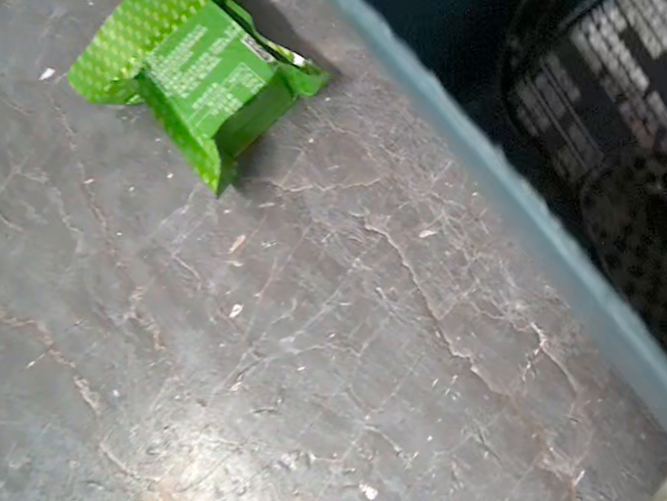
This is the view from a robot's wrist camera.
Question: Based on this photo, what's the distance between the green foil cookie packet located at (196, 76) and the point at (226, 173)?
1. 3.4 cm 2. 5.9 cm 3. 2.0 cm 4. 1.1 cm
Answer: 1. 3.4 cm

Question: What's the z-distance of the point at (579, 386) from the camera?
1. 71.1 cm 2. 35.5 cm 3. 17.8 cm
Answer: 3. 17.8 cm

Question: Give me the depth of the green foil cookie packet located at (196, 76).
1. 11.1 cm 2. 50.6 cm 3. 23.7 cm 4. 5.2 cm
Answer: 3. 23.7 cm

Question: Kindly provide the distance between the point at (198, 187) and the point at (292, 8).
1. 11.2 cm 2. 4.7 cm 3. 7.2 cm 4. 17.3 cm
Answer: 3. 7.2 cm

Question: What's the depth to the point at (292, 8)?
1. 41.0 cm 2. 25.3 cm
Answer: 2. 25.3 cm

